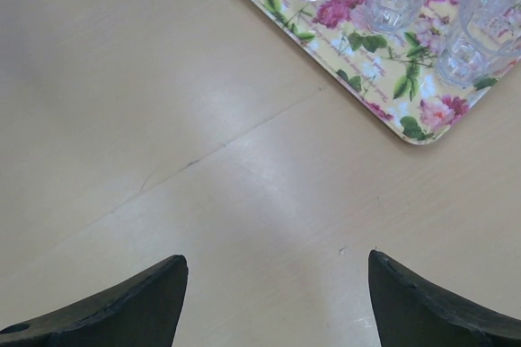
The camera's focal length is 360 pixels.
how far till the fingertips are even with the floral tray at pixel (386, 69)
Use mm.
238 mm.

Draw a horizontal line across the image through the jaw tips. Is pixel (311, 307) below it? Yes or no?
Yes.

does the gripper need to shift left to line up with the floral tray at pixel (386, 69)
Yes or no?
No.

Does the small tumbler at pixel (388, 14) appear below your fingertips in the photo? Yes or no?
No.

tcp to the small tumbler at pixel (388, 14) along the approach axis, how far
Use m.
0.285 m.

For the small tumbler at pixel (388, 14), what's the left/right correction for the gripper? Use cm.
10.2 cm right.

